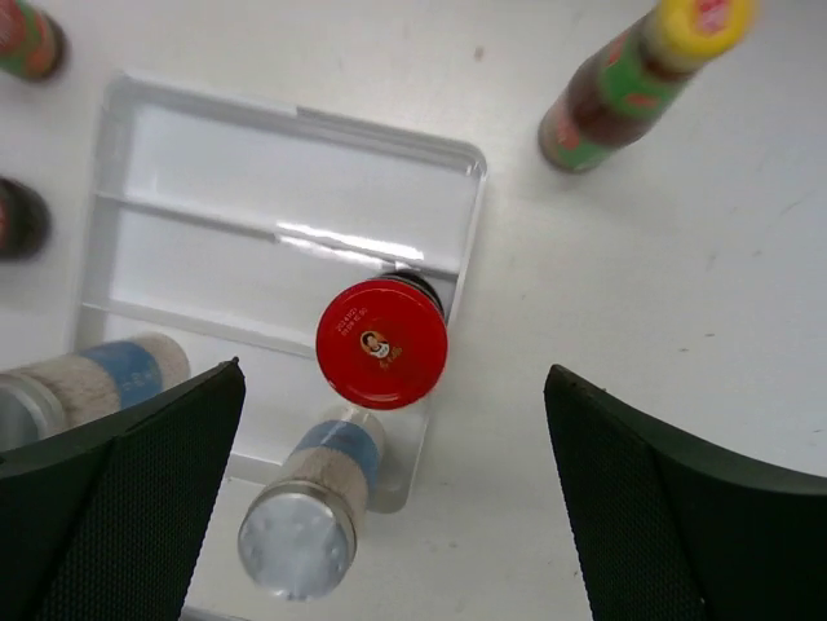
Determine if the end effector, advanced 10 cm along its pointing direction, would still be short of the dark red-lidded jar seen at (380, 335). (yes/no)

no

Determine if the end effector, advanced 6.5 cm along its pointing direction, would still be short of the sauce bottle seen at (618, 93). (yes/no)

yes

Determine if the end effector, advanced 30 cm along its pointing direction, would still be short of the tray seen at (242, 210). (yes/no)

no

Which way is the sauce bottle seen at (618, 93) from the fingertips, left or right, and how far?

right 0.102 m

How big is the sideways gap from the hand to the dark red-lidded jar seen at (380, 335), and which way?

left 0.010 m

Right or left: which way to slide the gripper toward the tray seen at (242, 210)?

left

